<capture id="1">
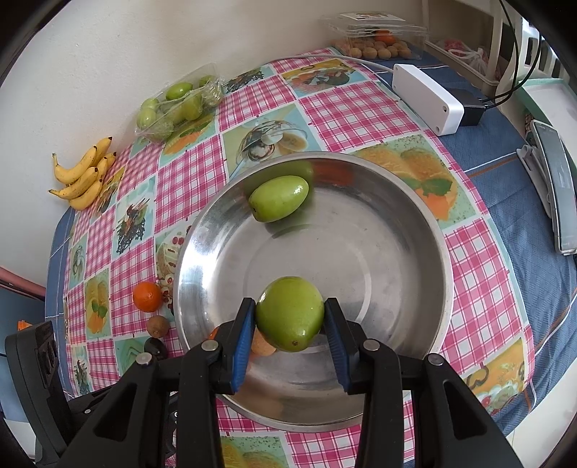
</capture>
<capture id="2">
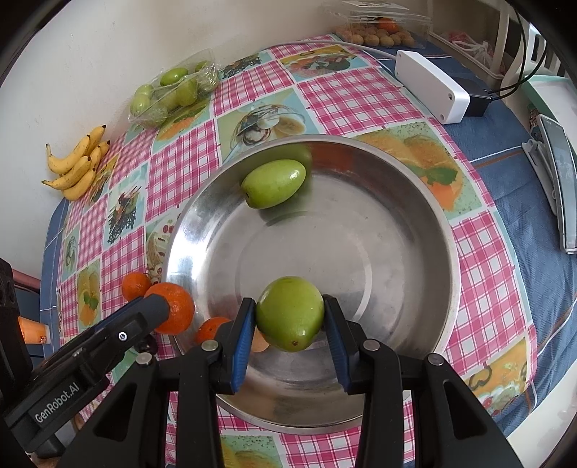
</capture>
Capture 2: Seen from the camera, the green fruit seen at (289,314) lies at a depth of 99 mm.
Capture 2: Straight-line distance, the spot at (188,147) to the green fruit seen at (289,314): 277 mm.
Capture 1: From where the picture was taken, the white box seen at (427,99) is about 179 mm away.
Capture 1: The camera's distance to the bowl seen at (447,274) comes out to 128 mm.
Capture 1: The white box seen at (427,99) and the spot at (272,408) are 356 mm apart.
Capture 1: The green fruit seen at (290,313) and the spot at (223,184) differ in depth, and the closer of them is the green fruit seen at (290,313).
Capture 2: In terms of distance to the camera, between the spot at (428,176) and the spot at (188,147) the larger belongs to the spot at (188,147).
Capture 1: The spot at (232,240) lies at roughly 222 mm from the camera.
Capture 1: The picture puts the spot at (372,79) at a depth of 249 mm.
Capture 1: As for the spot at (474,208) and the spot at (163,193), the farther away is the spot at (163,193).
